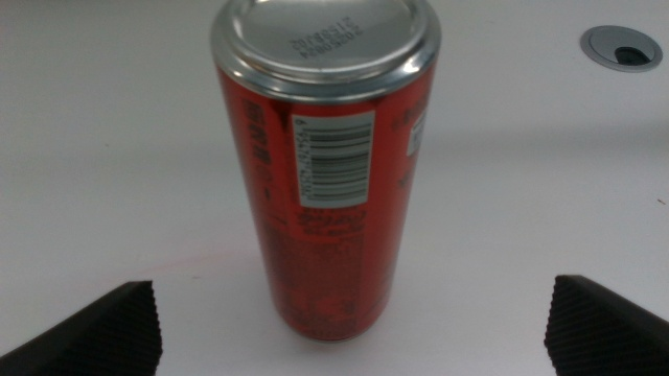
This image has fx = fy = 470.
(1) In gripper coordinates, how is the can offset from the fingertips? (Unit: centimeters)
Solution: Estimate: 0.8cm to the left, 6.2cm up and 1.0cm forward.
